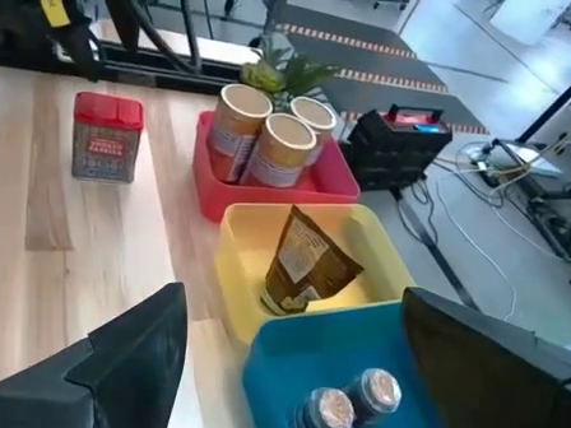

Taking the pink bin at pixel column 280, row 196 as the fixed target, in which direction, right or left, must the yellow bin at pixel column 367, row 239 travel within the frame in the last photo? left
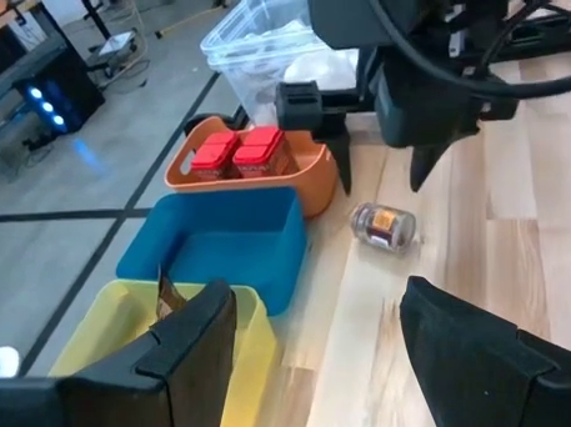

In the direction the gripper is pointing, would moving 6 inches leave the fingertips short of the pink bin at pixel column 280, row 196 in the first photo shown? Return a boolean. true
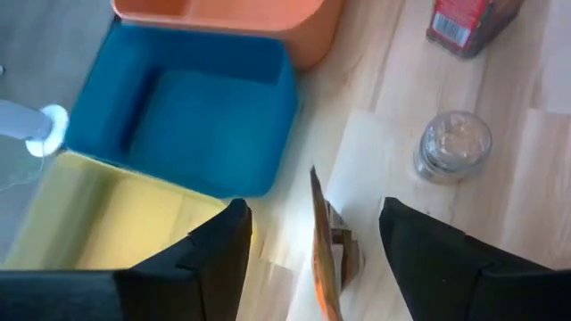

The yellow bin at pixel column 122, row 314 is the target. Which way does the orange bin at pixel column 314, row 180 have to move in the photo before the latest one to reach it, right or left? left
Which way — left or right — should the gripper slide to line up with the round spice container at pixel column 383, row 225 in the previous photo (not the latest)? right
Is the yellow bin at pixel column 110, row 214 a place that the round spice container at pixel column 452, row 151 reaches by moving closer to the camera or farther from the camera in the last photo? farther
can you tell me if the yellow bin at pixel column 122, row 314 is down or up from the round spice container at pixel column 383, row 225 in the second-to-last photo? down
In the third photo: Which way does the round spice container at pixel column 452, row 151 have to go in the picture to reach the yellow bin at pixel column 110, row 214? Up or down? down
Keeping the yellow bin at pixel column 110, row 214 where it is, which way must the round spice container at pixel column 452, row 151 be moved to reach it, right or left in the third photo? left
